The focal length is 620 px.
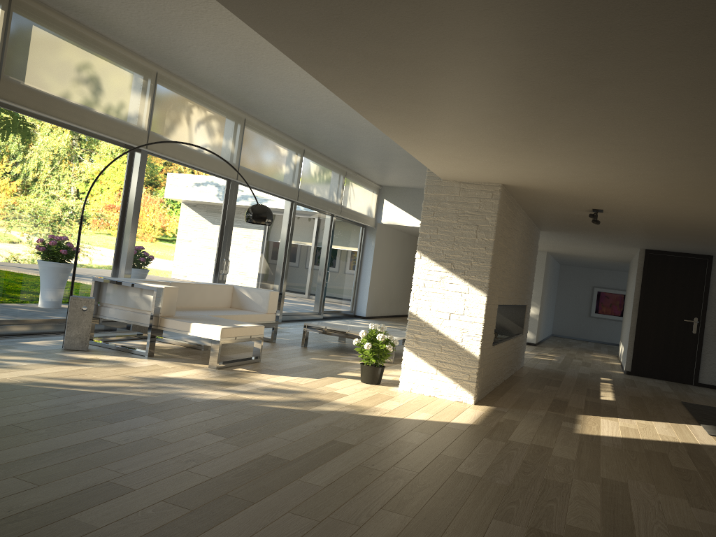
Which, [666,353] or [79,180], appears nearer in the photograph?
[79,180]

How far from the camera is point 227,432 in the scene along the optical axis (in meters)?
3.58

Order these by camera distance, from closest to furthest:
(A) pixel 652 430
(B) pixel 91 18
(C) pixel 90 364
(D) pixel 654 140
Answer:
1. (D) pixel 654 140
2. (C) pixel 90 364
3. (A) pixel 652 430
4. (B) pixel 91 18

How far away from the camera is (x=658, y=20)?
202 centimetres

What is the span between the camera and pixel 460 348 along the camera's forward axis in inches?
216

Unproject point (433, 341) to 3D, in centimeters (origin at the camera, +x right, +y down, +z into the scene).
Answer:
(68, 73, 558)

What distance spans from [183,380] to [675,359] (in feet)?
25.0

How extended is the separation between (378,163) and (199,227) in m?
4.26

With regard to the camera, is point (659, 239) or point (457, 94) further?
point (659, 239)

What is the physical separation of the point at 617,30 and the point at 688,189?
2974mm

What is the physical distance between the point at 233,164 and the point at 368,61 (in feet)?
20.2

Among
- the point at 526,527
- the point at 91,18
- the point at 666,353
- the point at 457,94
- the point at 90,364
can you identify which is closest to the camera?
the point at 526,527

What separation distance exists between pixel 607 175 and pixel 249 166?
18.6 ft

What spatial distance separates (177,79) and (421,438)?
5.31 m

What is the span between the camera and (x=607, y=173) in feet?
14.7

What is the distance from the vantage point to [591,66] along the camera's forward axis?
249 cm

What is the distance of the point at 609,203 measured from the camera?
18.9ft

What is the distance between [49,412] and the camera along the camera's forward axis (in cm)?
352

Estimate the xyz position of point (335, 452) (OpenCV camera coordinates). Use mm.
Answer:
(-123, 1072, 3471)

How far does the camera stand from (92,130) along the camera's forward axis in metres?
6.26

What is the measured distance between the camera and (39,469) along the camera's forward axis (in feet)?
8.70

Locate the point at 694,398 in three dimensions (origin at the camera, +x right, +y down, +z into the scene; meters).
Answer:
(4.23, 1.73, 7.80)
